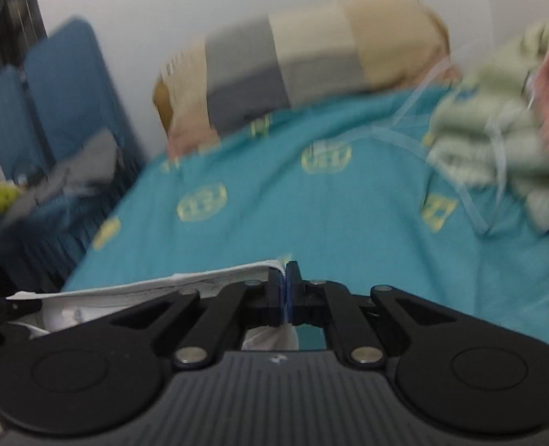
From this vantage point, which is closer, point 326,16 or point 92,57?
point 326,16

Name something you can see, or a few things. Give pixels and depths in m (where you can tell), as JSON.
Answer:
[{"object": "white garment", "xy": [154, 285]}, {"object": "pale green garment", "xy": [497, 141], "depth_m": 0.265}]

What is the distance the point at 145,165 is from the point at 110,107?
0.845 feet

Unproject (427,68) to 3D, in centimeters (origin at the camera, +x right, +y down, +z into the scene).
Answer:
(33.4, -33.0, 52.8)

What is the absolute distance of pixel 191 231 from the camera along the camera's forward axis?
14.28 inches

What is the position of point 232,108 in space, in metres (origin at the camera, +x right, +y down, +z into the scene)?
(-0.086, -0.233, 0.580)

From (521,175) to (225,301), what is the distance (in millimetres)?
335

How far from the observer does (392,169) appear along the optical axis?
34.1cm

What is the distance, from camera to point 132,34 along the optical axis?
0.766 metres

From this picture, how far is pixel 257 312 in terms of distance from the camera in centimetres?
9.4

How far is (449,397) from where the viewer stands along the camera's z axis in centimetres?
4.1

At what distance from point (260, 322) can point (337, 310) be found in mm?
28

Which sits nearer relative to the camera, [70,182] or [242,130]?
[242,130]

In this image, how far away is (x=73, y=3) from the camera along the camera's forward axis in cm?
67.4

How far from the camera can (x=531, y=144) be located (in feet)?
0.669

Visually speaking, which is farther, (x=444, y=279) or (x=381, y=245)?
(x=381, y=245)

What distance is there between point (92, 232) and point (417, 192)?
0.776 metres

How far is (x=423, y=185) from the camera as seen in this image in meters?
0.294
